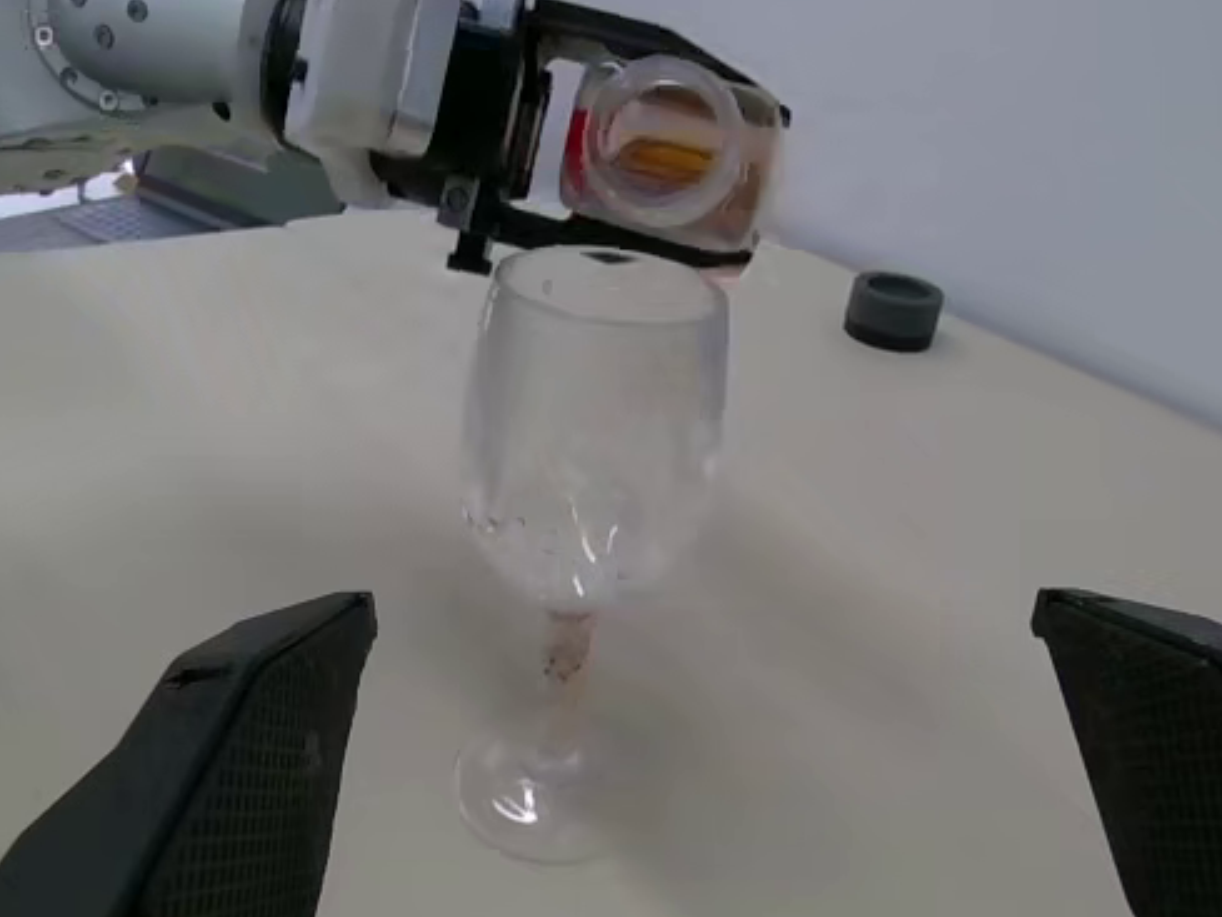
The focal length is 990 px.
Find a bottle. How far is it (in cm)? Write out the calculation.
Location: (673, 148)
Endpoints: (572, 120), (774, 178)
Apparent span = √((774 − 572)² + (178 − 120)²) = 210 px
Physical span ≈ 5.5 cm
Distance from the camera = focal length × physical span ÷ apparent span = 990 × 5.5 ÷ 210 = 25.9 cm
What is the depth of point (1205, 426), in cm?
62.7
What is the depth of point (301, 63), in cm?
22.5
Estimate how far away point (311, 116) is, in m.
0.220
